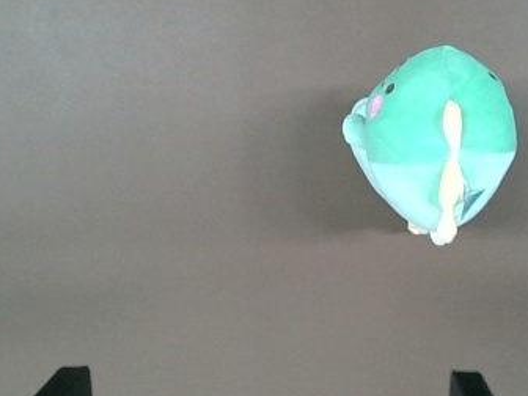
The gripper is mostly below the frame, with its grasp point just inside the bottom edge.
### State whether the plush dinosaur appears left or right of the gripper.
right

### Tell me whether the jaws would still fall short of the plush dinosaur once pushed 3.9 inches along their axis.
yes

